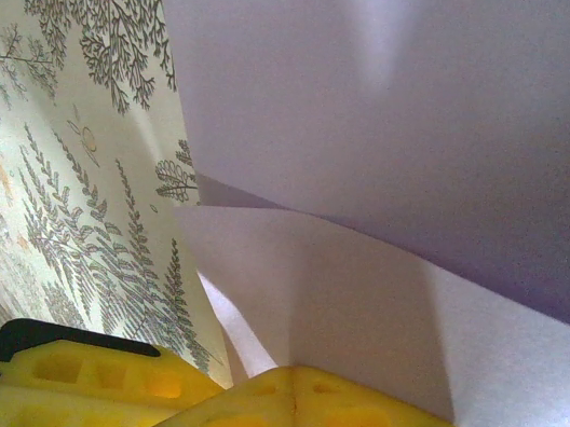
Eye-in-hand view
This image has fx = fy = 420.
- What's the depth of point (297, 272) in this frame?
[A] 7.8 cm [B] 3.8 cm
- [A]
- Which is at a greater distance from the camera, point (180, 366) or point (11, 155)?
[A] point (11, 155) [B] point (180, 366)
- [A]
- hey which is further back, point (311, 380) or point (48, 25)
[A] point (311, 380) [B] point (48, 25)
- [B]
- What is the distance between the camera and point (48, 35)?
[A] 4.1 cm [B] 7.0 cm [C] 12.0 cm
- [C]
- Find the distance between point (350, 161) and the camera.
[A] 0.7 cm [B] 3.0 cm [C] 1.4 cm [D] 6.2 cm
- [D]
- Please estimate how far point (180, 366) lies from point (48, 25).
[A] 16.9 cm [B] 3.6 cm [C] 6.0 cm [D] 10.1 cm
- [D]
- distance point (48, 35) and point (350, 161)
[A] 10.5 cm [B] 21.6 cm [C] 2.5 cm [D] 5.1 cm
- [A]
